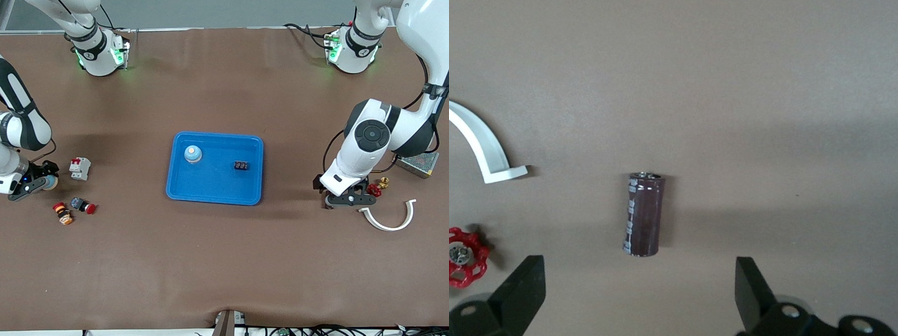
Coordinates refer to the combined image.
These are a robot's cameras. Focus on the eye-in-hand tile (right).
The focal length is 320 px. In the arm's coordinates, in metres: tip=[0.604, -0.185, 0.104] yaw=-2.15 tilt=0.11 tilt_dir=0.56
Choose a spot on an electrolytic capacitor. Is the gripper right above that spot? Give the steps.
Electrolytic capacitor: pixel (645, 213)
Going straight down, the gripper lands at: (658, 227)
Offset right in the picture ≈ -0.009 m
Offset up in the picture ≈ 0.012 m
Picture right, in the arm's axes = (cos(yaw), sin(yaw)) = (cos(-2.15), sin(-2.15)) = (-0.547, -0.837)
Picture up, in the arm's axes = (-sin(yaw), cos(yaw)) = (0.837, -0.547)
Move = offset right · picture right + offset up · picture up = -0.009 · (-0.547, -0.837) + 0.012 · (0.837, -0.547) = (0.015, 0.001) m
Target = tip + move = (0.604, -0.185) + (0.015, 0.001) = (0.619, -0.184) m
Length of the move = √(0.015² + 0.001²) = 0.015 m
Lined up (within 0.02 m)? 0.015 < 0.02, so yes
